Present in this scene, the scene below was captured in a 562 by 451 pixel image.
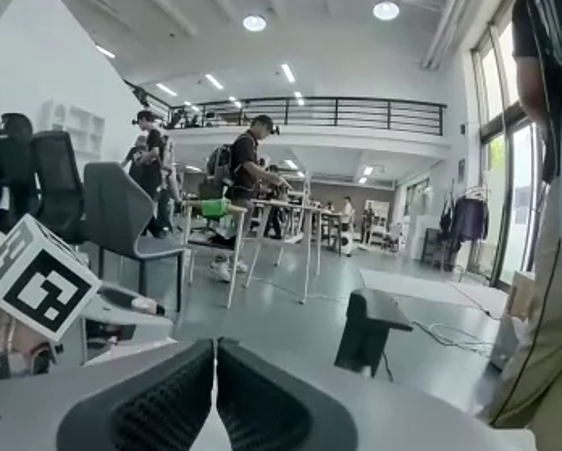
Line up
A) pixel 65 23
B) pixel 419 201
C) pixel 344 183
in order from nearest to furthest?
pixel 65 23 → pixel 419 201 → pixel 344 183

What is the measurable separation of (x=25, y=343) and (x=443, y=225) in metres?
5.614

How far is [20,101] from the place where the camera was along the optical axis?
1675 mm

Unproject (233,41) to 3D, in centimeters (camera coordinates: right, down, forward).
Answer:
(-112.5, -538.9, 603.9)

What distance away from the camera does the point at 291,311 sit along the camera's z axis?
1.754 m

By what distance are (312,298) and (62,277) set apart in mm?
2097

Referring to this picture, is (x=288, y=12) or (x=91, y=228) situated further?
(x=288, y=12)

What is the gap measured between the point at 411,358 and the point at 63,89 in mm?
4768

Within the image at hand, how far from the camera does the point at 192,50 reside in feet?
20.333

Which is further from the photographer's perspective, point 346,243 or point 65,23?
point 346,243

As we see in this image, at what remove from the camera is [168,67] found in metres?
6.455

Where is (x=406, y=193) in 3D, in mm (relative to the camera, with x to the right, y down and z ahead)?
(3599, -891, 6927)

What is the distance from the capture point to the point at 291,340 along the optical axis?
1.344 meters

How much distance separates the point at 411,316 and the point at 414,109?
17.711 feet

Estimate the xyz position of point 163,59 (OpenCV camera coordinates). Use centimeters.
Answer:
(-352.4, -548.8, 635.2)

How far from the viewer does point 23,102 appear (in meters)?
1.729

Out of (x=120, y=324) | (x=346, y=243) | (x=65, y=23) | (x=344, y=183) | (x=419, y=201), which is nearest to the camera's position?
(x=120, y=324)

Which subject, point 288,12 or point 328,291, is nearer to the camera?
point 328,291

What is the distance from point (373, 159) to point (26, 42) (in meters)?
7.485

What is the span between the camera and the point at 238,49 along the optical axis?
6102mm

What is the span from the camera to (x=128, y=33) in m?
5.374

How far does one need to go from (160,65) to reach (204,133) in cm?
317.7

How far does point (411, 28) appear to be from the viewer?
494.4 centimetres
